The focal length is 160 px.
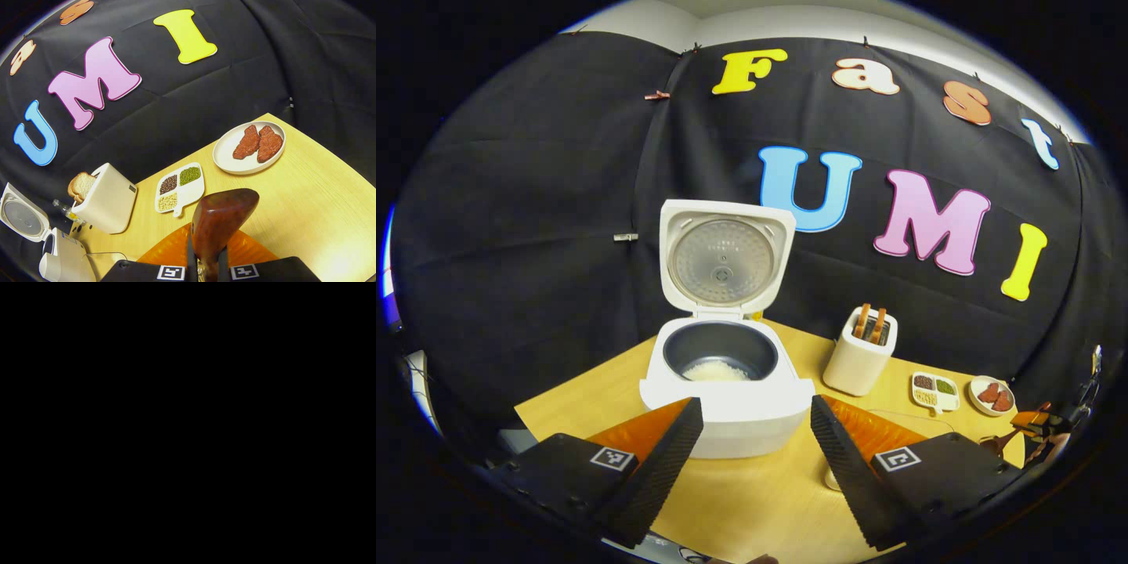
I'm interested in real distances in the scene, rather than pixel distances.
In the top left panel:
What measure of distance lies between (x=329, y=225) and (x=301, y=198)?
0.085 meters

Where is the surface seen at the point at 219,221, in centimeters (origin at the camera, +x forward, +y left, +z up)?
(6.8, -1.5, -4.5)

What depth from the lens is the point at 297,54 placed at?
463 millimetres

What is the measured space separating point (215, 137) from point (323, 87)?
0.558 meters

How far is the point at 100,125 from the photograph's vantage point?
57.4 centimetres

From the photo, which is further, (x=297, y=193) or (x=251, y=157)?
(x=251, y=157)

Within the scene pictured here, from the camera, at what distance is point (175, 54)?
0.529m

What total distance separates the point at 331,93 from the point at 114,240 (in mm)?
1021

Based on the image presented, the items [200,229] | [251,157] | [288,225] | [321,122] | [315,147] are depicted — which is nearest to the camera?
[200,229]

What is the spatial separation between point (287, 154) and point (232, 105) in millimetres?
396

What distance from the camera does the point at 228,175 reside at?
0.372 metres

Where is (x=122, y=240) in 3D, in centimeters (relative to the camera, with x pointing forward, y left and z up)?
(36.9, 21.6, -33.4)

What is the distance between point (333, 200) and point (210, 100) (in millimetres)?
569

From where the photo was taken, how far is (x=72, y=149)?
0.582 metres

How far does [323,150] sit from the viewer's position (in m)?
0.258

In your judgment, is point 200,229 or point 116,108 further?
point 116,108

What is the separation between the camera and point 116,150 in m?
0.628

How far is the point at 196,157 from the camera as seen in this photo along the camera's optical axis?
0.521 m

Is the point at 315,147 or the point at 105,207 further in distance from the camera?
the point at 105,207

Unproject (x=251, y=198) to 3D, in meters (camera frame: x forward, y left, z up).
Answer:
(0.073, -0.033, -0.034)

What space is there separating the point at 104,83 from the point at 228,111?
0.529 metres

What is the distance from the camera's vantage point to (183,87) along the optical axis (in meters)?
0.583

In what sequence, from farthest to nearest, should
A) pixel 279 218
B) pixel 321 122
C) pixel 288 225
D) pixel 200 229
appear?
1. pixel 321 122
2. pixel 279 218
3. pixel 288 225
4. pixel 200 229
